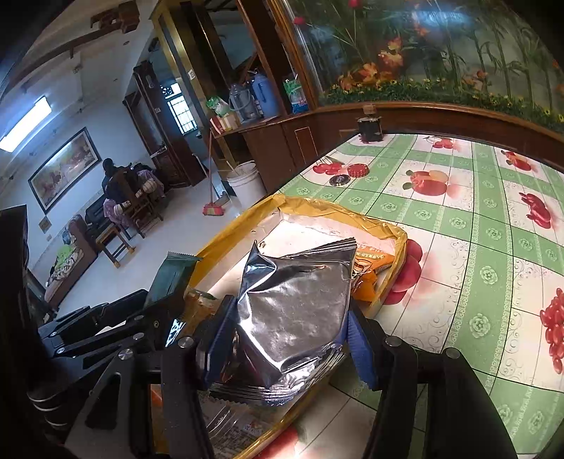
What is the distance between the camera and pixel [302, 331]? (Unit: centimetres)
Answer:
9.8cm or so.
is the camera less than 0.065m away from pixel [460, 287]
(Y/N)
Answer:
N
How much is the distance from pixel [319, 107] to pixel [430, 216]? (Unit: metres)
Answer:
1.274m or so.
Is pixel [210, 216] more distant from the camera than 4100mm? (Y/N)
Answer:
N
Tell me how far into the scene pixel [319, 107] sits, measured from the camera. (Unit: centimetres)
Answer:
It's about 118.8cm away.
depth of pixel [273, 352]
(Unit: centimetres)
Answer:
I'd estimate 9.5cm.
